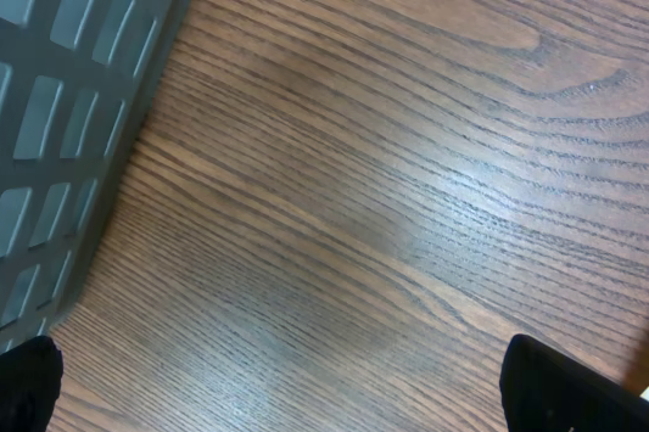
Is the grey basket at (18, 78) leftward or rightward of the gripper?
Left.
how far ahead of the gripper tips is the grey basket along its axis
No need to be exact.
Approx. 6 cm.
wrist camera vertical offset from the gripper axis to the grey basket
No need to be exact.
6 cm up.
